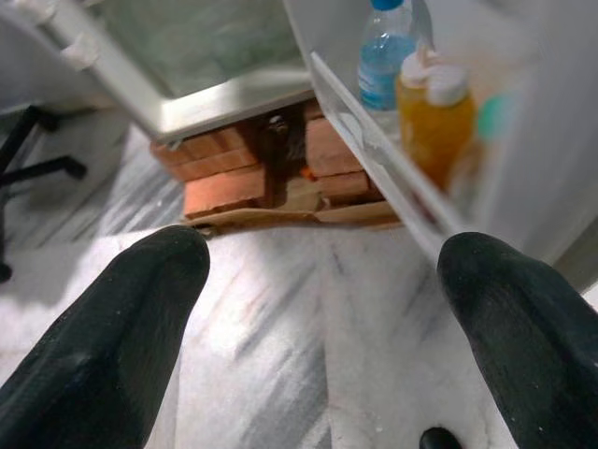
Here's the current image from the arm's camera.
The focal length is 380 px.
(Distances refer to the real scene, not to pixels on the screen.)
The Euclidean distance from the spot at pixel (538, 382) to the spot at pixel (229, 82) measures 0.72 metres.
Measured from the camera, the closer of the spot at pixel (326, 407) and the spot at pixel (229, 288) is the spot at pixel (326, 407).
The distance of the spot at pixel (229, 288) from the spot at pixel (230, 107) is about 0.38 metres.
The z-distance from the camera to the spot at pixel (230, 107) is 0.68 metres.
The estimated depth of the spot at pixel (235, 420) from the camera is 0.71 metres.
